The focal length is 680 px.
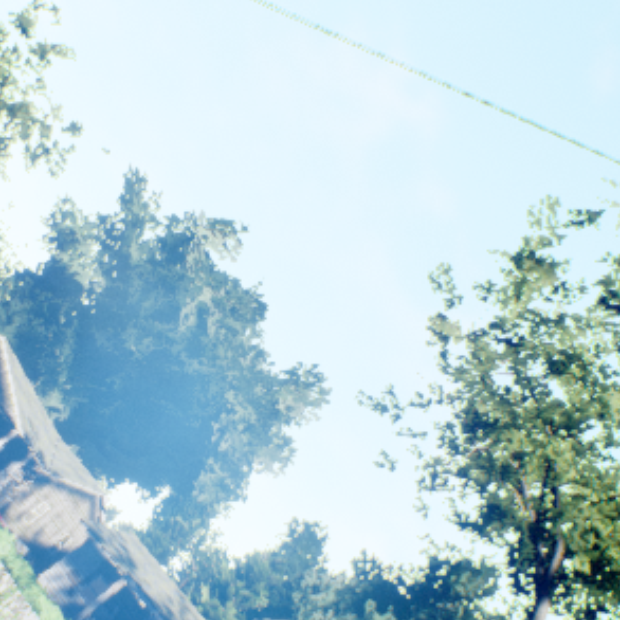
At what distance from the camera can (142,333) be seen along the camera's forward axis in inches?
2630

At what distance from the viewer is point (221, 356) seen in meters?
65.9

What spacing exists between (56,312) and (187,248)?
1607 centimetres

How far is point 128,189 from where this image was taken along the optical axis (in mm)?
73139

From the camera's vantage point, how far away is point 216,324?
2712 inches

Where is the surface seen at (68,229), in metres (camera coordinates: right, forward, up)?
(-25.84, 69.59, 8.49)

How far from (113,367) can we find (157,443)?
9933 millimetres

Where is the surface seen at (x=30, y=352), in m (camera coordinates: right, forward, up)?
(-29.68, 67.53, -4.45)

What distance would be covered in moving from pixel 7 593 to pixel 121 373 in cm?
5150

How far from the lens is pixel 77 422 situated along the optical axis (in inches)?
2824

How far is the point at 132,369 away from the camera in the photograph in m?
69.9

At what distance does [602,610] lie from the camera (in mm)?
23923

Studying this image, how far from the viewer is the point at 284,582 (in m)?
53.7

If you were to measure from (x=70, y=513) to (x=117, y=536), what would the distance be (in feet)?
12.6

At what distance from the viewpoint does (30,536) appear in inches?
1440

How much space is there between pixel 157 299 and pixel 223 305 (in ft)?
22.4

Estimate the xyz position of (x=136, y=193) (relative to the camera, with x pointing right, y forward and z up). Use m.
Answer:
(-19.68, 74.63, 12.81)
